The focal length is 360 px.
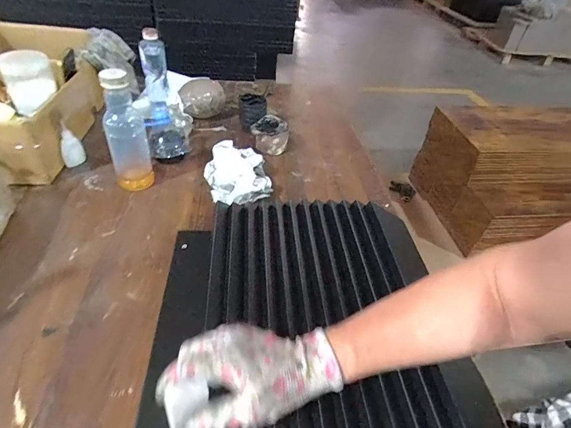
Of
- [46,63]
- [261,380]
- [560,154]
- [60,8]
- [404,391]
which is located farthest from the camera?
[560,154]

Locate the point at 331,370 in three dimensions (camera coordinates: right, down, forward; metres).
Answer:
(0.041, 0.138, 0.313)

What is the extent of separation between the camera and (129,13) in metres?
1.258

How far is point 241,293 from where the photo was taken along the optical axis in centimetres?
45.9

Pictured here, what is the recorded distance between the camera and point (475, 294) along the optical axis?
0.334 metres

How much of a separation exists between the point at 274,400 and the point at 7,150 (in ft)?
1.943

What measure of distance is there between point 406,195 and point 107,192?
1505 millimetres

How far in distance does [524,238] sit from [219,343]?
1.432 m

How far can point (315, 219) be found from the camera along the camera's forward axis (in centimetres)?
55.6

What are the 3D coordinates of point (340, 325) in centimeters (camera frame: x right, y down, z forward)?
(5.4, 10.9, 34.6)

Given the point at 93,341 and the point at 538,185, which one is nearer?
the point at 93,341

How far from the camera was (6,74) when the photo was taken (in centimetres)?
65.3

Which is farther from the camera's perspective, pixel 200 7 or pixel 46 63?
pixel 200 7

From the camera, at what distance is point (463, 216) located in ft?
4.961

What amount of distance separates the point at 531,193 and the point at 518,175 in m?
0.086

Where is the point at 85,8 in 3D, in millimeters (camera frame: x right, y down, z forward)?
(-697, -718, 1239)

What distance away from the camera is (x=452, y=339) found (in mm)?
332

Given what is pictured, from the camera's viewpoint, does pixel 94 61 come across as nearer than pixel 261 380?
No

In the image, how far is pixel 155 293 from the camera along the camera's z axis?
497 millimetres

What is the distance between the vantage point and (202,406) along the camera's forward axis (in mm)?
295

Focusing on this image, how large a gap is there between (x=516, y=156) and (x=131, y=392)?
60.18 inches

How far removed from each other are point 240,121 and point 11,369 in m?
0.634

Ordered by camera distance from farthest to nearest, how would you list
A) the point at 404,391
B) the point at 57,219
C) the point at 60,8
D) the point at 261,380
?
1. the point at 60,8
2. the point at 57,219
3. the point at 404,391
4. the point at 261,380
